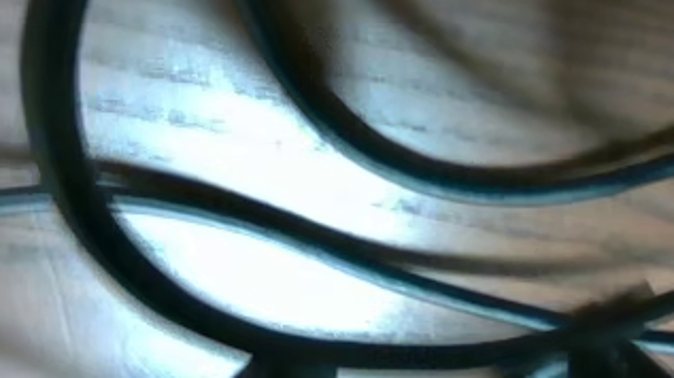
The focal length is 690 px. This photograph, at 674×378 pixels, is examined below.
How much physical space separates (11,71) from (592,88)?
3.77 inches

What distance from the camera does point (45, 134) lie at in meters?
0.121

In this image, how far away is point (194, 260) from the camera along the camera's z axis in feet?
0.446

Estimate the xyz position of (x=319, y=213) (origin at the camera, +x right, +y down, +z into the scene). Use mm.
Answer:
(-3, 4, 130)

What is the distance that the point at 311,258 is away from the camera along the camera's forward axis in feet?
0.445

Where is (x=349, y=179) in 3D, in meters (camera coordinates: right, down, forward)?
(0.003, -0.002, 0.127)

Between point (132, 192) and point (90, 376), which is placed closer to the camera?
point (132, 192)

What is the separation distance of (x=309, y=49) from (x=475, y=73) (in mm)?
28

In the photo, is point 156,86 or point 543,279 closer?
point 156,86

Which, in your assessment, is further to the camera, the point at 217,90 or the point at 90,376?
the point at 90,376

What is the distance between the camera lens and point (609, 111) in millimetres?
119

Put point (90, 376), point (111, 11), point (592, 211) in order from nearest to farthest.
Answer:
point (111, 11)
point (592, 211)
point (90, 376)

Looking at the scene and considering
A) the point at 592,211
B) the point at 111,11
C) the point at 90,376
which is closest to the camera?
the point at 111,11

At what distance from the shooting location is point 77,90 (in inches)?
4.62

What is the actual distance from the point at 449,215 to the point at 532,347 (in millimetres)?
40

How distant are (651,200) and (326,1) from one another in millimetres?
75

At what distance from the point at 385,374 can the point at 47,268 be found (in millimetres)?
70

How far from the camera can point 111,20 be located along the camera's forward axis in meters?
0.111

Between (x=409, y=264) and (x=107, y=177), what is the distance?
57mm

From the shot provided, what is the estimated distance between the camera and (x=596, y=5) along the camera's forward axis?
10.9 cm

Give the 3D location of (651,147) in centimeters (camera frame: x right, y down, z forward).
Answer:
(6.0, -0.8, 12.3)

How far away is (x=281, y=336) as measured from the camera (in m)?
0.147

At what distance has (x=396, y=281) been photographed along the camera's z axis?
13.8cm
